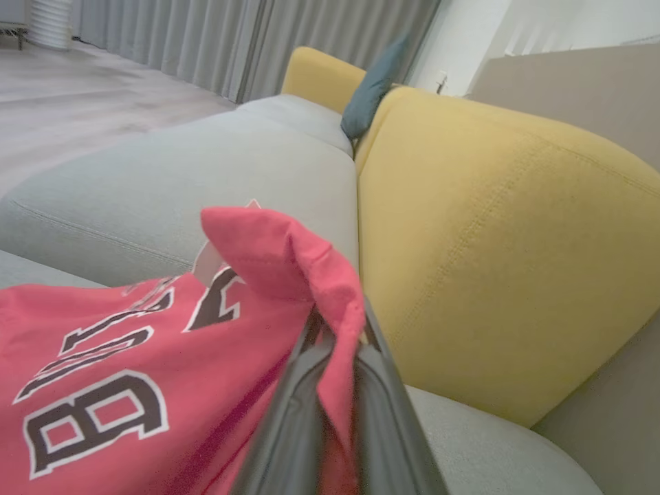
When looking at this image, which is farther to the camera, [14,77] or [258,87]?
[258,87]

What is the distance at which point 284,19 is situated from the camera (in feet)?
10.271

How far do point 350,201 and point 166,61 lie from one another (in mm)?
3277

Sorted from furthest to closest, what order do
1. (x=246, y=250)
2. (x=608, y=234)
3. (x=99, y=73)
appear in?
(x=99, y=73), (x=608, y=234), (x=246, y=250)

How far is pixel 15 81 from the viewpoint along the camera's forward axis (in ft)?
5.848

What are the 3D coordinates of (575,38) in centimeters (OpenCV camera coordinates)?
(97.9, -83.6, 135.4)

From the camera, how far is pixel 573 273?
1.232 ft

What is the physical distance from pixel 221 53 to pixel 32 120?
218.3 cm

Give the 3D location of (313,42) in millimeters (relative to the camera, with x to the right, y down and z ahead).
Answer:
(-151, -1844, 3197)

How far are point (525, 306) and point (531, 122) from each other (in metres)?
0.231

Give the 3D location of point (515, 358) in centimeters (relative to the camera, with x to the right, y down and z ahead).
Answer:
(24.7, 14.8, 43.3)

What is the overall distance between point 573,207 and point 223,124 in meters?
0.966

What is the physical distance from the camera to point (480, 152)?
0.426 metres

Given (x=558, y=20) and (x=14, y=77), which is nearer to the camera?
(x=558, y=20)

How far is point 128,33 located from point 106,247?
12.221ft

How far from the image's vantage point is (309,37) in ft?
10.434

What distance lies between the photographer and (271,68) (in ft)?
10.833

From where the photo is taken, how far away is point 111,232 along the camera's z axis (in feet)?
1.547

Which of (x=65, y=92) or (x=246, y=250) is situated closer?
(x=246, y=250)

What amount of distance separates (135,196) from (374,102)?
1.287m

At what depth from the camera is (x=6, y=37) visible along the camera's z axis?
247.2 cm

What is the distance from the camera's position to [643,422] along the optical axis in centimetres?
38.7

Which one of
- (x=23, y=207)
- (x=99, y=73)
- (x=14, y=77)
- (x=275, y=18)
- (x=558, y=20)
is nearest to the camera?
(x=23, y=207)
